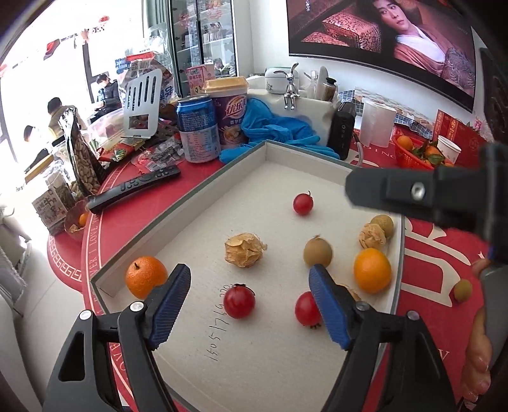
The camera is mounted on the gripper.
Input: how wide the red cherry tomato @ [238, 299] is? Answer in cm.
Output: 2.1
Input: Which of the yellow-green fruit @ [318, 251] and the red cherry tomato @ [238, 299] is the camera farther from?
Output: yellow-green fruit
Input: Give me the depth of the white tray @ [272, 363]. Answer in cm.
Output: 10.2
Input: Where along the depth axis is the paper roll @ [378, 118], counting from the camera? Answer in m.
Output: 0.310
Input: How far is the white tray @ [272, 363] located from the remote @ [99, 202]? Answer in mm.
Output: 291
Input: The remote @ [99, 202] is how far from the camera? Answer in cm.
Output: 22.5
